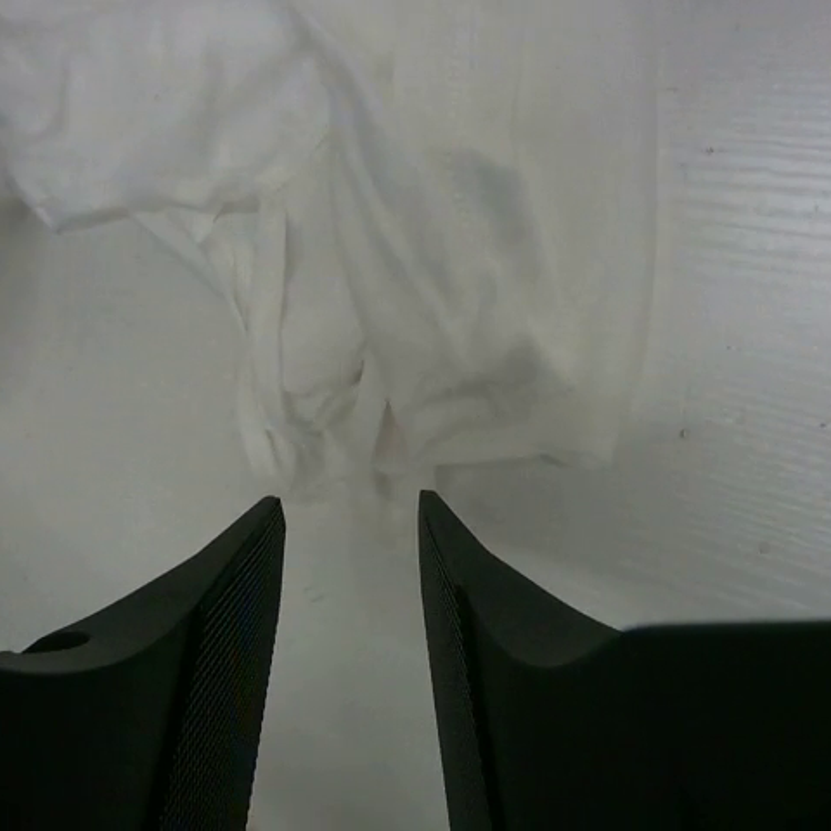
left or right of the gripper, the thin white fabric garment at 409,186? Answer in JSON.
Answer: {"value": "right"}
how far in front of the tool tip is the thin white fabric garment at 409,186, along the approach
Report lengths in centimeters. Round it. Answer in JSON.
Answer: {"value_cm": 9}
